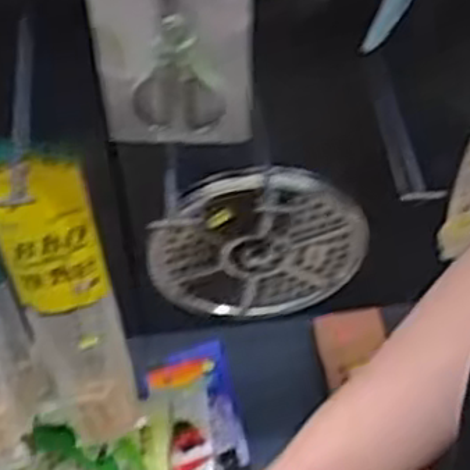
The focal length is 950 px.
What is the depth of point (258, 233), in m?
0.966
